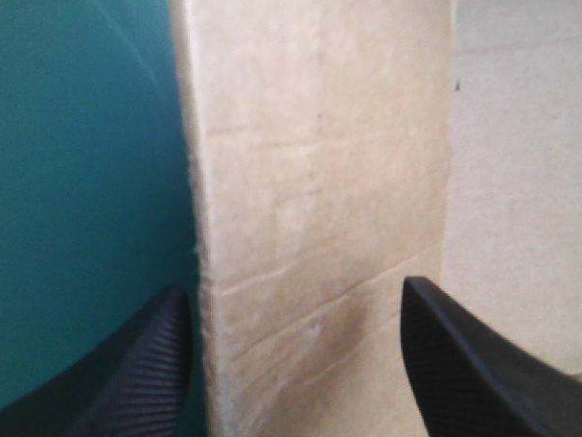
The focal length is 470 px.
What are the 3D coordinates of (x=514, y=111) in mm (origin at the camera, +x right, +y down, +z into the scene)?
(94, -45, 198)

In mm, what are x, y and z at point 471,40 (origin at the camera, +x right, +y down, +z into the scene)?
(73, -72, 190)

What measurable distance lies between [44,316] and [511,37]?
22.8cm

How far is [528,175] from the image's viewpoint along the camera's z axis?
206mm

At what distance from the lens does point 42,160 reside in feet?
0.632

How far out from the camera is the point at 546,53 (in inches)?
7.60

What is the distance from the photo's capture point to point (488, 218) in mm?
209

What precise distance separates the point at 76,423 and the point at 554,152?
0.205 m

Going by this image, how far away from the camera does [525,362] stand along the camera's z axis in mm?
80

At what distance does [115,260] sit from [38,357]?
57mm

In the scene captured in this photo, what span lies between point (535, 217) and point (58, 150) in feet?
0.670

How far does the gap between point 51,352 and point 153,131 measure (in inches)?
4.28

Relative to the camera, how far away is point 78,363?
0.084 m

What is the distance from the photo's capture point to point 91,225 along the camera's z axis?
20.1 centimetres

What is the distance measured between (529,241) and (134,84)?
182mm

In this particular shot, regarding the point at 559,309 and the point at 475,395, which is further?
the point at 559,309

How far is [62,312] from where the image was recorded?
0.690ft

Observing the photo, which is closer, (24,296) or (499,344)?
(499,344)

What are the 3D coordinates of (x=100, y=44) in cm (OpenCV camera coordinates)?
(-7.4, -6.8, 18.2)

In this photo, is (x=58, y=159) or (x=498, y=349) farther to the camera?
(x=58, y=159)

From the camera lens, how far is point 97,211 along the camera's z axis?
0.200m
